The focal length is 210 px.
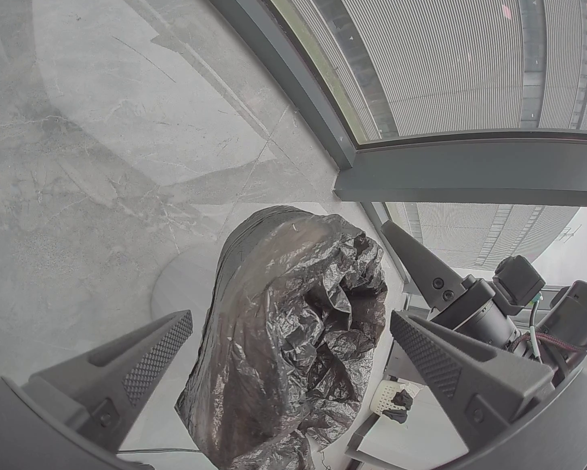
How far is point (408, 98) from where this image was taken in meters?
0.399

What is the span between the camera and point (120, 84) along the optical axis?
0.181 m

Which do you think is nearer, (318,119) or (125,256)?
(125,256)

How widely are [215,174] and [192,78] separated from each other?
162mm

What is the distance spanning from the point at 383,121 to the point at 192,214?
20.49 inches

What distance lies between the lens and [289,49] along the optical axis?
0.340 m

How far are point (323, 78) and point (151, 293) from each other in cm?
56.8

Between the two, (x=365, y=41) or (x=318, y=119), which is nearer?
(x=365, y=41)

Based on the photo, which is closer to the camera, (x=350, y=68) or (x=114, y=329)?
(x=114, y=329)

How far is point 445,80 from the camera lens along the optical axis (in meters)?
0.316

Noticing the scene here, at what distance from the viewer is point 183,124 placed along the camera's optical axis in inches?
10.32

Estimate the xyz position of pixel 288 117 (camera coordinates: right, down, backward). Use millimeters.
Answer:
(-10, -264, -429)

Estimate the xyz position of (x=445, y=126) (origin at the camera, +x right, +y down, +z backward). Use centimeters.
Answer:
(39.4, -26.7, -42.3)

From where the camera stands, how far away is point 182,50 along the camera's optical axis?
0.750 feet

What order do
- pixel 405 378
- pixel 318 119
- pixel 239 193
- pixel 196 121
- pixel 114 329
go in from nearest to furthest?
pixel 114 329
pixel 196 121
pixel 239 193
pixel 318 119
pixel 405 378

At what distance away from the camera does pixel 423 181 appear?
448mm

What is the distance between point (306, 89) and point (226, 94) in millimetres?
191

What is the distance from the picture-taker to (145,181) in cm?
23.8

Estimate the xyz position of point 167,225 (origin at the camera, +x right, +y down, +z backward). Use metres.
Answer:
(-0.179, -0.010, -0.271)

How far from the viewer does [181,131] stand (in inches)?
10.32

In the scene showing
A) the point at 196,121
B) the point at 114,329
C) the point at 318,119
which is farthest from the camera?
the point at 318,119

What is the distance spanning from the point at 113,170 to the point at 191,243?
0.152 m

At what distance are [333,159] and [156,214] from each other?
1.609ft
